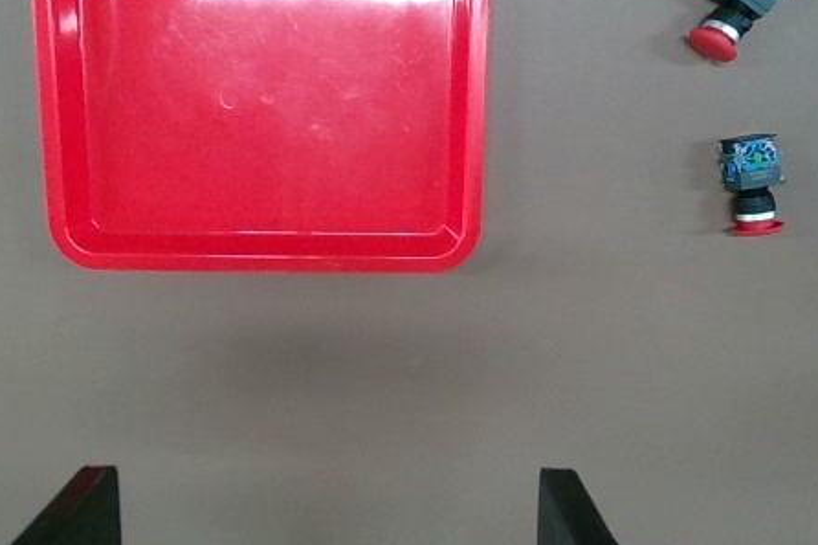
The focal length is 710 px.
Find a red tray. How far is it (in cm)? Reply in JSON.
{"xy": [261, 87], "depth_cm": 55.3}
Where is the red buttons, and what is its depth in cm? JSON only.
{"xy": [740, 4], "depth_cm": 52.7}
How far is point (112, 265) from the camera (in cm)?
55.2
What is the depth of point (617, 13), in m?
0.55
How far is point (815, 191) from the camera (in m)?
0.58
